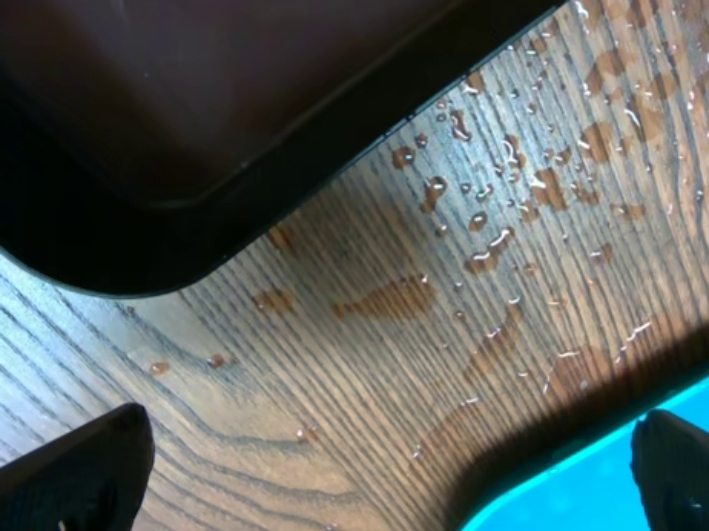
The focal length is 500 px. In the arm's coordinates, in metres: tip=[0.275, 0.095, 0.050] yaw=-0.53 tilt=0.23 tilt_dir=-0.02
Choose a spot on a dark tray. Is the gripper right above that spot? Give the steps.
Dark tray: pixel (108, 244)
Spot straight below the gripper: (352, 300)
Offset right in the picture ≈ -0.055 m
Offset up in the picture ≈ 0.029 m
Picture right, in the arm's axes = (cos(yaw), sin(yaw)) = (cos(-0.53), sin(-0.53)) = (0.863, -0.506)
Picture up, in the arm's axes = (-sin(yaw), cos(yaw)) = (0.506, 0.863)
Move = offset right × picture right + offset up × picture up = -0.055 × (0.863, -0.506) + 0.029 × (0.506, 0.863) = (-0.033, 0.053) m
New position = tip + move = (0.275, 0.095) + (-0.033, 0.053) = (0.242, 0.148) m
Length of the move = √((-0.033)² + 0.053²) = 0.062 m
Lined up (within 0.02 m)? 0.062 ≥ 0.02, so no
